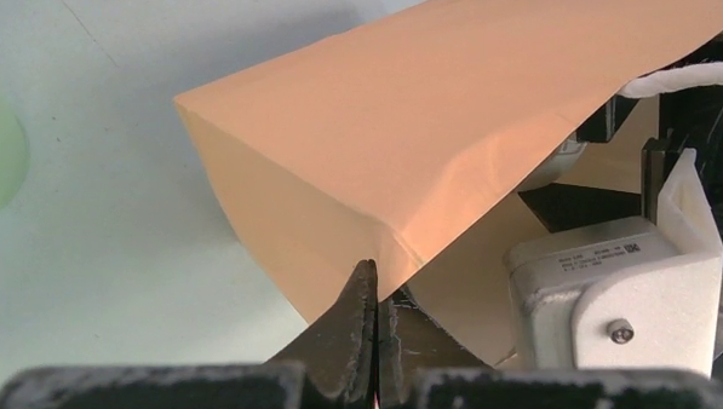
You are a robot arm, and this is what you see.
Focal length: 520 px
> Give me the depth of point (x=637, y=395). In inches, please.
Estimated at 1.2 in.
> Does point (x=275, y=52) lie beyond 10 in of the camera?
Yes
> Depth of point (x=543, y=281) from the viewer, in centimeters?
It's roughly 12.4 cm from the lens.
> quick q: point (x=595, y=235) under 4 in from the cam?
No
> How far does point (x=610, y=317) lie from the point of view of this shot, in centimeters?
Point (x=610, y=317) sits about 11.6 cm away.
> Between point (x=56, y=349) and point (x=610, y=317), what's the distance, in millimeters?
Around 317 mm, point to point.
